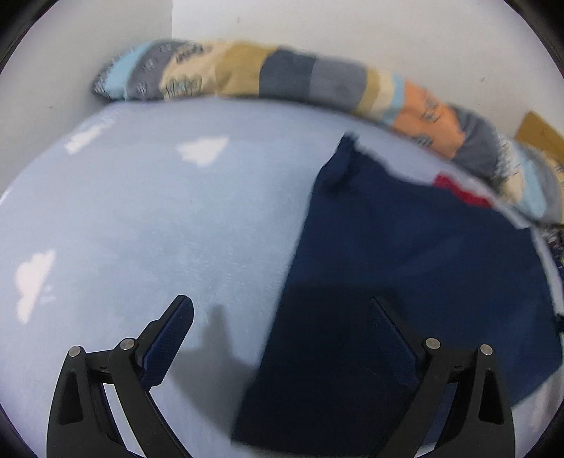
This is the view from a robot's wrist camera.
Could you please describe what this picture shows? A dark navy cloth item lies on a pale grey-blue surface with light heart shapes, with a colourful padded roll along the far edge and black gripper fingers in the foreground.
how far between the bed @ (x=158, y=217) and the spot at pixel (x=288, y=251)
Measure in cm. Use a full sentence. The distance from the bed @ (x=158, y=217) to the spot at pixel (x=288, y=251) is 13.3 cm.
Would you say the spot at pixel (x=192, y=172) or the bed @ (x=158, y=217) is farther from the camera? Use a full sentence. Given the spot at pixel (x=192, y=172) and the bed @ (x=158, y=217), the farther one from the lens is the spot at pixel (x=192, y=172).
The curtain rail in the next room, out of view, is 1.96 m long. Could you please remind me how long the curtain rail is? It is 1.96 m long.
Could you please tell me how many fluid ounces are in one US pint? There are 16 US fluid ounces in one US pint.
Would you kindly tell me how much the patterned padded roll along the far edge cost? I'm sorry, but I can't tell its price from the photo.
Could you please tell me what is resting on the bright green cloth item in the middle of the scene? The cloth item there is actually dark navy blue rather than green, and nothing appears to be resting on it.
